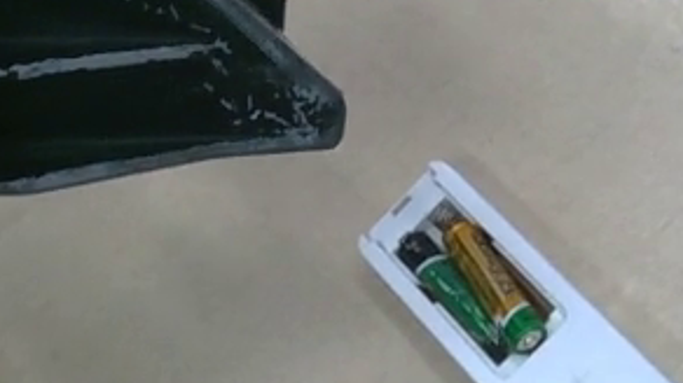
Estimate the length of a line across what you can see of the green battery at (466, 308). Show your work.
True span ~ 4.2 cm
Edge pixels: (405, 237), (503, 350)
Apparent span = sqrt((503 - 405)**2 + (350 - 237)**2) = 150 px
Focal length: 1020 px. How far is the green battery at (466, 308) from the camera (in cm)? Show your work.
Distance = focal length * true span / apparent span = 1020 * 4.2 / 150 = 28.6 cm
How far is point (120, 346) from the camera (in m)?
0.338
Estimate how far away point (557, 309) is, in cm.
25.8
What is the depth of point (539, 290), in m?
0.261
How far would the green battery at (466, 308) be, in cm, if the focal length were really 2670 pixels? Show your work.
Distance = focal length * true span / apparent span = 2670 * 4.2 / 150 = 74.8 cm
